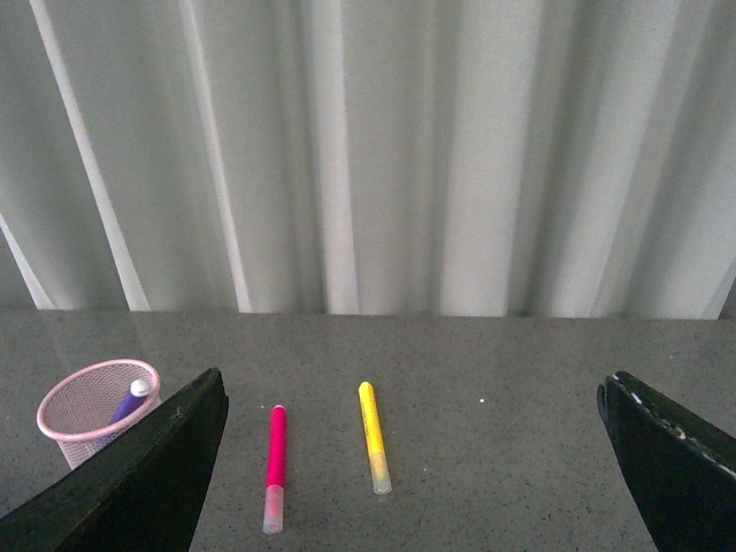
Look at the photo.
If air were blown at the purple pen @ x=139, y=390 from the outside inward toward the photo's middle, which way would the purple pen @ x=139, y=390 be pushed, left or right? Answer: right
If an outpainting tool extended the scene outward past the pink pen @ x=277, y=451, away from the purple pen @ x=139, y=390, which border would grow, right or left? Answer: right
